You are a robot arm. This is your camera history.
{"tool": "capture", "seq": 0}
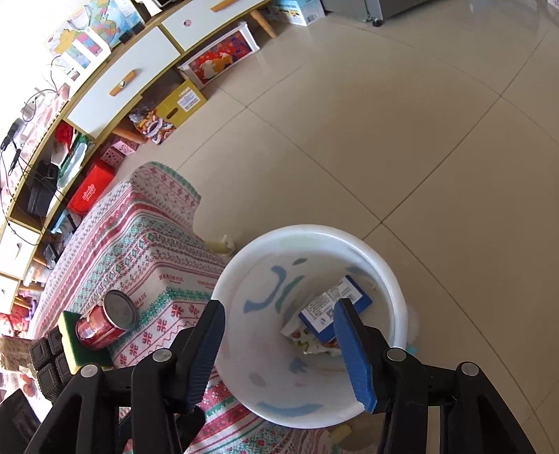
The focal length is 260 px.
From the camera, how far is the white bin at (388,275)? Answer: 202 mm
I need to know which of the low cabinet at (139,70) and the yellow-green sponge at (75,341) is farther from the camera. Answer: The low cabinet
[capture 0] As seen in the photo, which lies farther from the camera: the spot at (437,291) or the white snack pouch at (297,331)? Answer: The spot at (437,291)
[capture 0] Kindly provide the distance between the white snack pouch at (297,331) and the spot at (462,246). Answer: 385 mm
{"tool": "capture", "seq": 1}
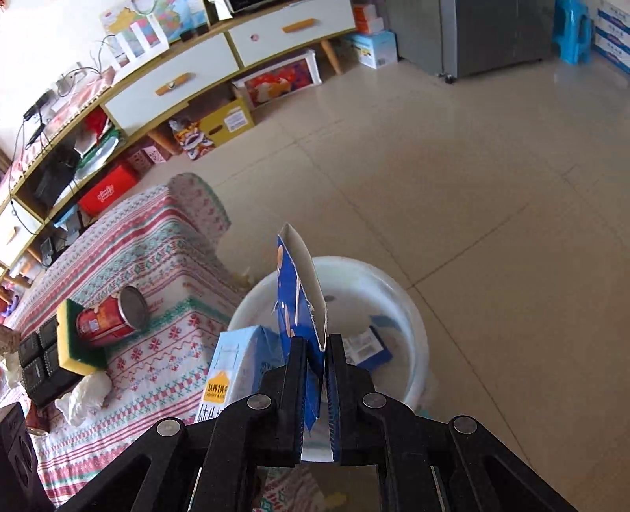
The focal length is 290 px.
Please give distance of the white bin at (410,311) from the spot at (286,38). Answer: 1062 mm
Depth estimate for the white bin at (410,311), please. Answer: 243 mm
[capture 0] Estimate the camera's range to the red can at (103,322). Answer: 231 mm
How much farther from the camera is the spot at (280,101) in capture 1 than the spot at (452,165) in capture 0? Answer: 538 mm
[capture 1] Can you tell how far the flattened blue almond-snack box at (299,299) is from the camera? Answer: 101 mm
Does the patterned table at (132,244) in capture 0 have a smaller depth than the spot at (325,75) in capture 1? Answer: Yes
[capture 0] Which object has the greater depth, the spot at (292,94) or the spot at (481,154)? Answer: The spot at (292,94)
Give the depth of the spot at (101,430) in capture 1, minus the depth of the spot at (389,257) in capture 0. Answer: -267 mm
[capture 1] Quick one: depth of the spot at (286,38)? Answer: 830 mm
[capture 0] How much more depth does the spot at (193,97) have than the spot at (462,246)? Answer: 419 mm
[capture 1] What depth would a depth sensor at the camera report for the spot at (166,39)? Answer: 700 mm
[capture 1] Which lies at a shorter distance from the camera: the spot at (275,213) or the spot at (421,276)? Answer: The spot at (421,276)
